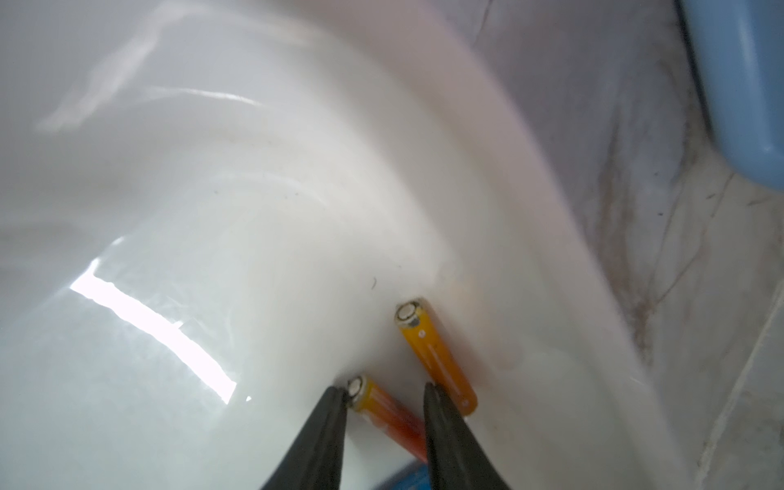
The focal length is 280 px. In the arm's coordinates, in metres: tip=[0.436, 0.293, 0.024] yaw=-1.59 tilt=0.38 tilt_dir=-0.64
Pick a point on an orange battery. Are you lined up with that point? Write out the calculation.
Orange battery: pixel (412, 317)
Spot straight below the gripper: (388, 400)
Error right in the image ≈ 0.006 m
Error up in the image ≈ 0.030 m
Image right, in the arm's axes = (cos(yaw), sin(yaw)) = (cos(-1.59), sin(-1.59)) = (-0.019, -1.000)
Image up, in the arm's axes = (-sin(yaw), cos(yaw)) = (1.000, -0.019)
Move = error right × image right + error up × image up = 0.006 × (-0.019, -1.000) + 0.030 × (1.000, -0.019) = (0.030, -0.007) m
Target = tip + move = (0.436, 0.293) + (0.030, -0.007) = (0.466, 0.286) m
Length of the move = √(0.030² + (-0.007)²) = 0.031 m
Lined up (within 0.02 m)? 0.031 ≥ 0.02, so no
